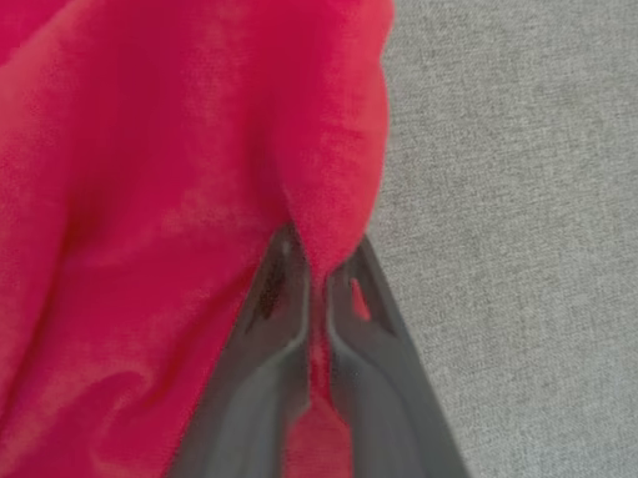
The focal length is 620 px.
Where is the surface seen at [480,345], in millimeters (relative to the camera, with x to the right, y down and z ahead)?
(47, 31, 183)

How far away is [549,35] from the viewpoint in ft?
0.606

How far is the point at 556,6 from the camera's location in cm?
18.5

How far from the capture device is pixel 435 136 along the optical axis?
0.573 feet

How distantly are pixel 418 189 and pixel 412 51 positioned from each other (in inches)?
1.56

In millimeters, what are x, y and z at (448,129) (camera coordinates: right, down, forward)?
(38, -32, 176)

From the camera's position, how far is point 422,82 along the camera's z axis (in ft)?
0.566

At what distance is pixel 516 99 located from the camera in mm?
182

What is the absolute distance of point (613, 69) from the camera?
19.2 centimetres

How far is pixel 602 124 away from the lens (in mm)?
192

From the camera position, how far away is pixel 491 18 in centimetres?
17.8

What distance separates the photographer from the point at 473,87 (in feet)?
0.583

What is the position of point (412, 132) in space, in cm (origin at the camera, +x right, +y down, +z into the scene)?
(2.7, -3.0, 17.2)
